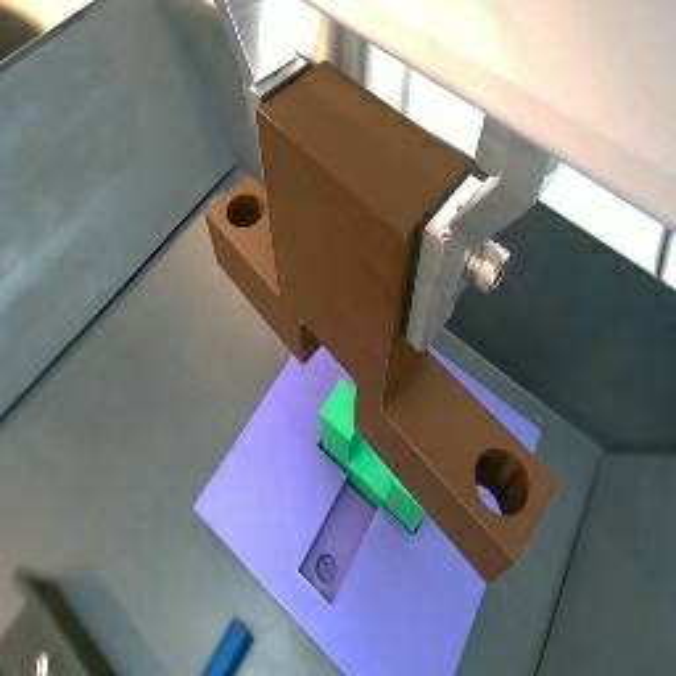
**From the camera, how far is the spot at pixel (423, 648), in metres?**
About 0.319 m.

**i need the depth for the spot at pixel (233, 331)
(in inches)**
About 19.2 in.

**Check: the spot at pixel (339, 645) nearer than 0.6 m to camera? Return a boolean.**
True

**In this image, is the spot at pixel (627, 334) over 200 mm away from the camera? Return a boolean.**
True

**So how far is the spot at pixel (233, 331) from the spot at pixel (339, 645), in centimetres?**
About 27.9 cm.

